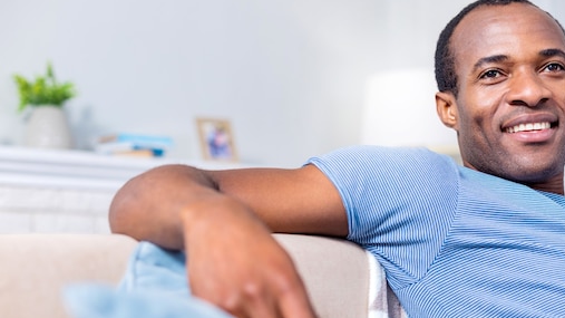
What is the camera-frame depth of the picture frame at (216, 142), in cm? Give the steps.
Opposite edges: (216, 118), (216, 160)
Physical size across the line of sight ≈ 17.2 cm
Size in the image = 160 − 118 = 42 px
Focal length ≈ 820 px
Distance = focal length × physical size ÷ size in the image = 820 × 17.2 ÷ 42 = 335.8 cm
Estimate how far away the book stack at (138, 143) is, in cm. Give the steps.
Opposite edges: (96, 142), (170, 146)
Physical size across the line of sight ≈ 27.0 cm
Size in the image = √((170 − 96)² + (146 − 142)²) = 74 px
Distance = focal length × physical size ÷ size in the image = 820 × 27.0 ÷ 74 = 299.2 cm
